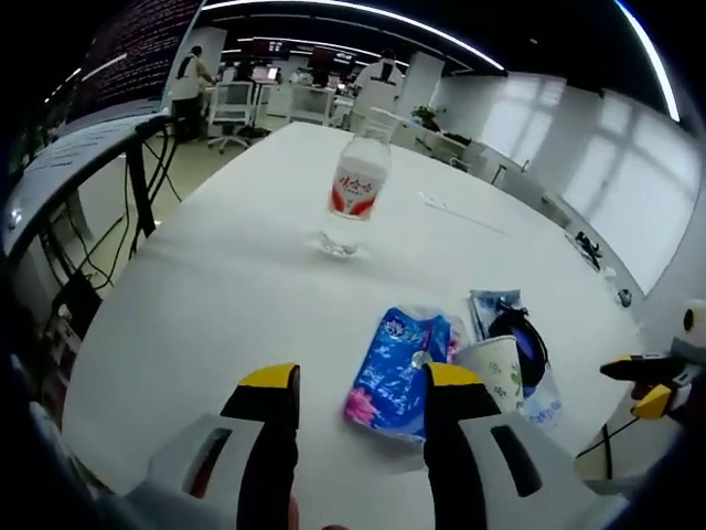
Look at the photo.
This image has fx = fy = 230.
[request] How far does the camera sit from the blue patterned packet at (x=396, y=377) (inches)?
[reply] 7.2 in
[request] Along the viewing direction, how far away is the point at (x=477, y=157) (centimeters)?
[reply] 269.9 cm
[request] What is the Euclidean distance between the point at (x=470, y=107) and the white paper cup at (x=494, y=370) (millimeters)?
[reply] 5605 mm
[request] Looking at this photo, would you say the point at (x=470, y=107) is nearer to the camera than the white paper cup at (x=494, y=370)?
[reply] no
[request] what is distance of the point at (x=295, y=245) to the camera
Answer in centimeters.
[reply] 28.2 cm
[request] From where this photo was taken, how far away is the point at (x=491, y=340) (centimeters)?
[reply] 16.9 cm
